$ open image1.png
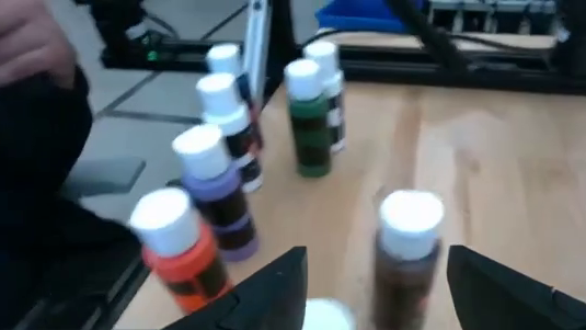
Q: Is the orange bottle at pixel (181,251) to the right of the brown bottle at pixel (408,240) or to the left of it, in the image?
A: Left
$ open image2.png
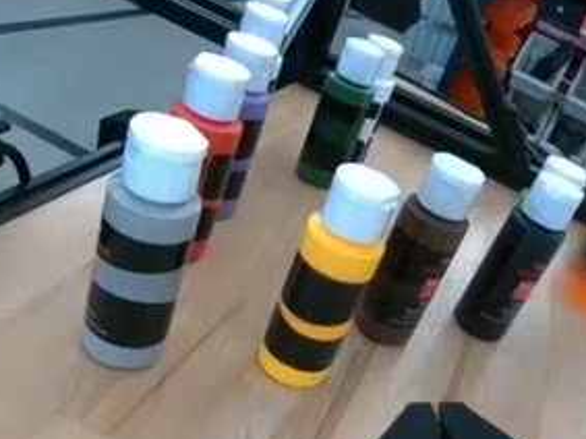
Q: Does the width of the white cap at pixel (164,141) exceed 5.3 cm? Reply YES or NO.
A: NO
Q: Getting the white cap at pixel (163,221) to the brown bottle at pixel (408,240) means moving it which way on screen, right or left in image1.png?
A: Right
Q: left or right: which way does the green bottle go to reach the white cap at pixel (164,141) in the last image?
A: Left
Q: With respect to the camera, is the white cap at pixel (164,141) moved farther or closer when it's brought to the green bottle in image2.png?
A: Farther
